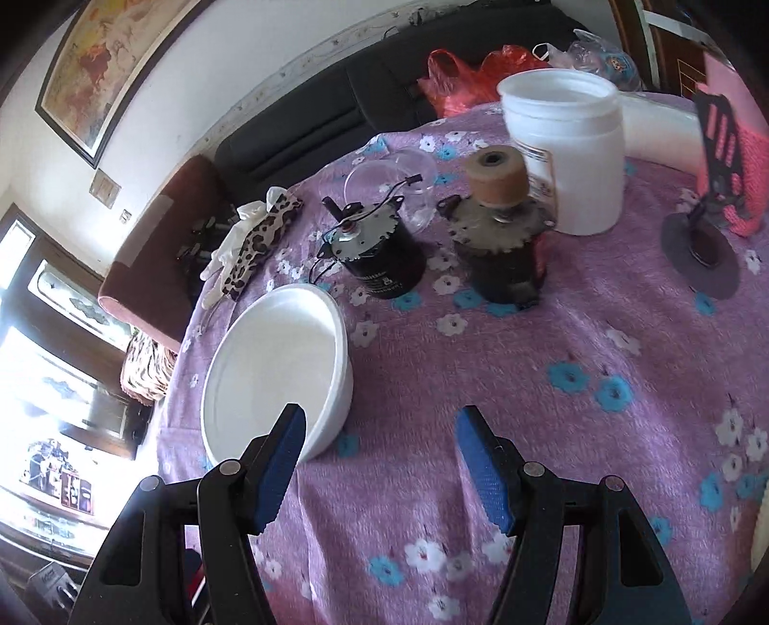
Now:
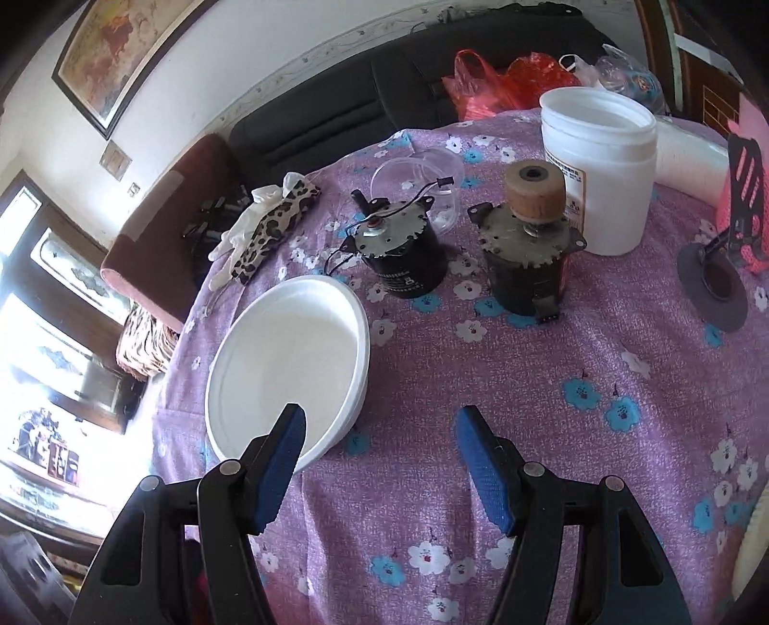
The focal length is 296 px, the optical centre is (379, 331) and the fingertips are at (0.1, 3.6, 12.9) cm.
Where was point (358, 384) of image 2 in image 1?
[337, 385]
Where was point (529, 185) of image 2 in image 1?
[488, 171]
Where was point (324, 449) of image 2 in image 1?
[311, 451]
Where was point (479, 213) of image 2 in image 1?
[447, 206]
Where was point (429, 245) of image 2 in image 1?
[402, 244]
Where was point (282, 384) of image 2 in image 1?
[271, 390]
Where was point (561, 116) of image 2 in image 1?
[521, 99]
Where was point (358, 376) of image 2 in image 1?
[337, 377]
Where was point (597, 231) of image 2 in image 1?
[572, 211]
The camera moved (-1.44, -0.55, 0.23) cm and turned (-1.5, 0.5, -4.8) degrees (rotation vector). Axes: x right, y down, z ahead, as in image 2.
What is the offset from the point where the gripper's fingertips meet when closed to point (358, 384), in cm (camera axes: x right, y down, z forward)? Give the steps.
In image 1: (337, 385)
Lens distortion: small
With the camera's turn undone = (337, 385) rotated by (1.5, -0.5, 4.8) degrees = (331, 373)
Shift in x = 331 - 358 = -27 px
Pixels from centre = 331 - 379 = -48 px
Depth = (focal length * move right - pixels from centre * move ahead) / shift = (296 * (-1.44) - (-48) * 0.23) / (-27) = (-426.24 - (-11.04)) / (-27) = -415.2 / (-27) = 15.4 cm
Right of the camera = (x - centre x) * depth / focal length = (358 - 379) * 15.4 / 296 = -1.1 cm
Down from the camera = (y - centre y) * depth / focal length = (384 - 331) * 15.4 / 296 = 2.8 cm
Offset = (right, down, depth) - fingertips = (-1.1, 2.8, 15.4) - (0.1, 3.6, 12.9) = (-1.2, -0.8, 2.5) cm
If I closed now, would that point be between the fingertips? no
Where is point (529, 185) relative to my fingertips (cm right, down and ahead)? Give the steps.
In image 1: (488, 171)
Lens distortion: too large to triangulate
Depth by eye ≈ 11.9 cm
Right of the camera ≈ 7.4 cm
Down from the camera ≈ -7.2 cm
Offset = (right, down, depth) - fingertips = (7.4, -7.2, 11.9) - (0.1, 3.6, 12.9) = (7.3, -10.8, -1.0) cm
If I closed now, would that point be between the fingertips? no
